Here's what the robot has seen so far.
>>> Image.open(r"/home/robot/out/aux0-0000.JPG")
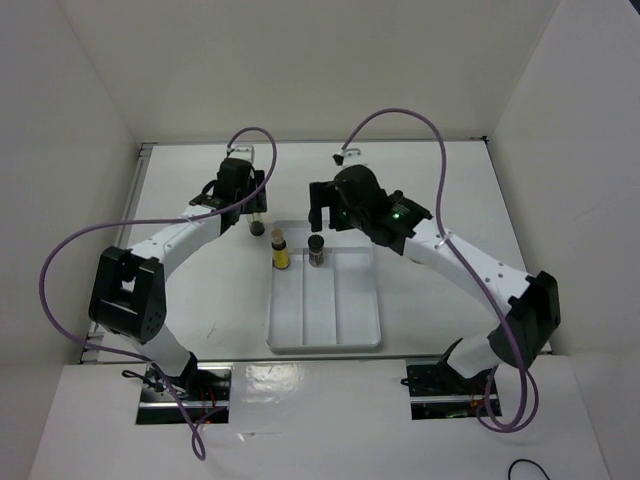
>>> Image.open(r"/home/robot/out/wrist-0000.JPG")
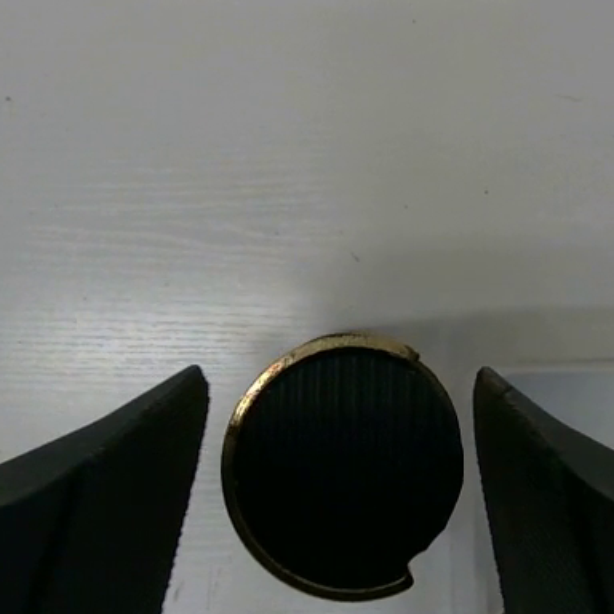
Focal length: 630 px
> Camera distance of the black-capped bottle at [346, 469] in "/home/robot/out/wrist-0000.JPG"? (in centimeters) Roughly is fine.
About 10 centimetres.
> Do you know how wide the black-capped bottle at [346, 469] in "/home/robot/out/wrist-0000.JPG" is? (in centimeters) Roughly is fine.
About 4 centimetres.
